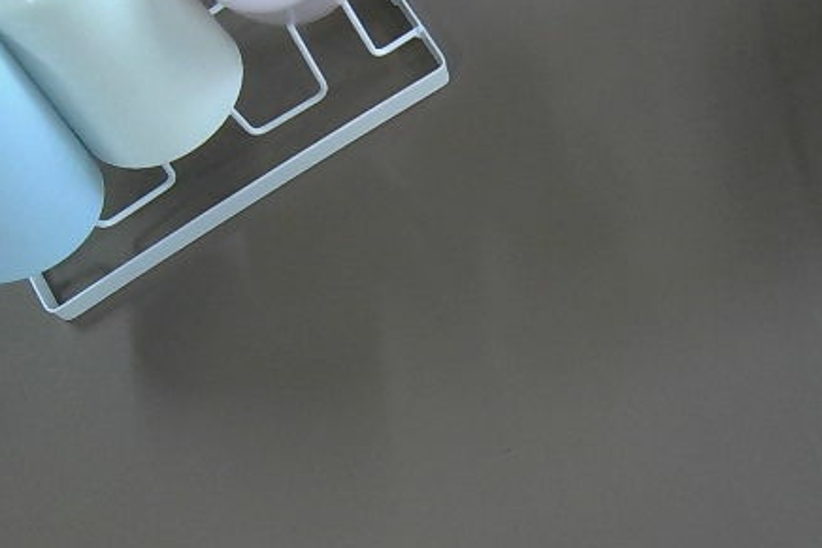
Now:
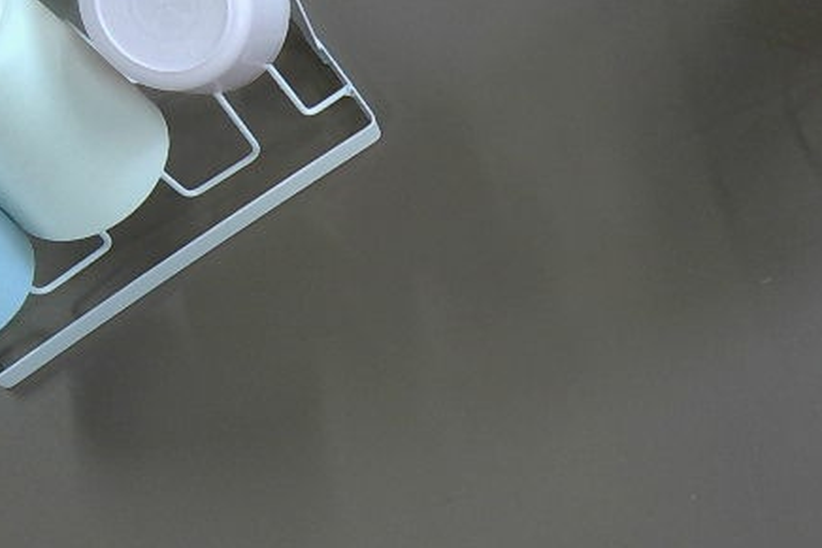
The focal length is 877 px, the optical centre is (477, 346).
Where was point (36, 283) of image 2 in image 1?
[103, 213]
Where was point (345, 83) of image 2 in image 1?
[416, 25]
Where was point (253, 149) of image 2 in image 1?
[321, 89]
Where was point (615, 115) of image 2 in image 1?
[691, 67]
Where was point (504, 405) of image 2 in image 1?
[567, 358]
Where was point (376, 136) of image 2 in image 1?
[444, 80]
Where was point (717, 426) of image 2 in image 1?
[786, 387]
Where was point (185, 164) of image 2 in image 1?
[254, 101]
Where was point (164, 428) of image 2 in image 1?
[223, 366]
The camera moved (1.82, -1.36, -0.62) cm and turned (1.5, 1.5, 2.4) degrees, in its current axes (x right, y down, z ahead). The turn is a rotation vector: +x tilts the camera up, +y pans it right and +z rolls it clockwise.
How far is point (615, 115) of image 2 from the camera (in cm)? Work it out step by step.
Match in image 1: (691, 67)
Lens distortion: small
With the camera's turn undone = (691, 67) rotated by (-1.5, -1.5, -2.4) degrees = (654, 86)
Shift in x = 654 - 615 = 39 px
Pixels from centre = 654 - 477 = 177 px
Depth = (focal length × move right - pixels from centre × move ahead) / shift = (877 × 1.82 - 177 × (-0.62)) / 39 = (1596.14 - (-109.74)) / 39 = 1705.88 / 39 = 43.7 cm
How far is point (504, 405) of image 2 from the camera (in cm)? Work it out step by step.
Match in image 1: (567, 358)
Lens distortion: small
With the camera's turn undone = (567, 358) rotated by (-1.5, -1.5, -2.4) degrees = (545, 378)
Shift in x = 545 - 504 = 41 px
Pixels from centre = 545 - 477 = 68 px
Depth = (focal length × move right - pixels from centre × move ahead) / shift = (877 × 1.82 - 68 × (-0.62)) / 41 = (1596.14 - (-42.16)) / 41 = 1638.3 / 41 = 40.0 cm
